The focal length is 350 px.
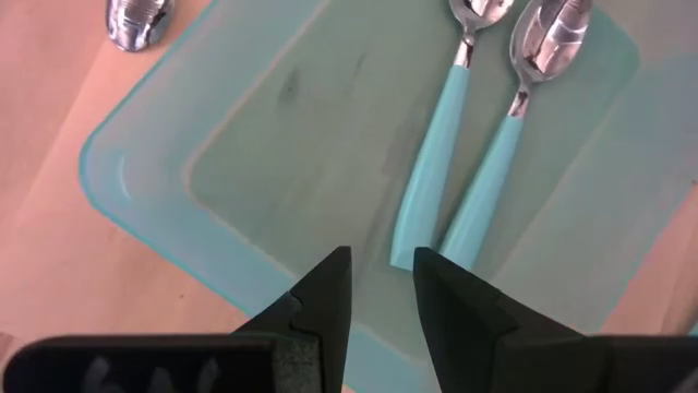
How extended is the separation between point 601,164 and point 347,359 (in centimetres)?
18.7

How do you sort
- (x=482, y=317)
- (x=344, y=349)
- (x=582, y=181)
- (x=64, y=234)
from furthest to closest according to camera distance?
(x=582, y=181) > (x=64, y=234) > (x=344, y=349) > (x=482, y=317)

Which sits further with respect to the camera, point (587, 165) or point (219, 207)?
point (587, 165)

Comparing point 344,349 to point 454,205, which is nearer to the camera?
point 344,349

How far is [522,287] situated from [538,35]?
14.0cm

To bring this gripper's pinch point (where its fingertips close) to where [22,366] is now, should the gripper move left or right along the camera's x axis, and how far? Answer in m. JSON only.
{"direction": "left", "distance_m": 0.044}

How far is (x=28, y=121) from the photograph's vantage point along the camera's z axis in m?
0.169

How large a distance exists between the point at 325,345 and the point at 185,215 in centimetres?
14.3

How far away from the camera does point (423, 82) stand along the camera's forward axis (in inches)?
7.69

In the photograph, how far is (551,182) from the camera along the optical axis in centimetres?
20.5

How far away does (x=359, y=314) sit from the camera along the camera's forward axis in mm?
189

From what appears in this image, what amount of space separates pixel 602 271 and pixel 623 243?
22mm

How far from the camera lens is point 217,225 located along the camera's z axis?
0.180m

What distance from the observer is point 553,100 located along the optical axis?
0.677 feet

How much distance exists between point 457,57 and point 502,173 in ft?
0.224

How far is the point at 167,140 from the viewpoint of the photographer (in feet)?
0.583

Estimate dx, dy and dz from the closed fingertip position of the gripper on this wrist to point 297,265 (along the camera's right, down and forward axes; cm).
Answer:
(-3.9, 1.5, 7.5)

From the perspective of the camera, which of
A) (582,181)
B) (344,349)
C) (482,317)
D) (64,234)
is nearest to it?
(482,317)

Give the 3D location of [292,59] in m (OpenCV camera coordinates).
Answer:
(-0.031, -0.074, 0.186)

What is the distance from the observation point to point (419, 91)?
195 millimetres

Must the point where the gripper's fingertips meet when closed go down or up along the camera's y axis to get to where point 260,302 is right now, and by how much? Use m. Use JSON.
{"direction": "down", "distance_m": 0.034}

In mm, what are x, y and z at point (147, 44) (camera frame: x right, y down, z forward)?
(-103, -79, 176)

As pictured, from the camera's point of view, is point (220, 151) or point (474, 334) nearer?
point (474, 334)

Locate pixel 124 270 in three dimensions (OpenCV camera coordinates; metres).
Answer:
(-0.113, 0.035, 0.174)

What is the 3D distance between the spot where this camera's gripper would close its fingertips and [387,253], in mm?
83

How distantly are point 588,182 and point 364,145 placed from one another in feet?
0.448

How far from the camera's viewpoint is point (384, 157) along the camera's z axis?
7.55 inches
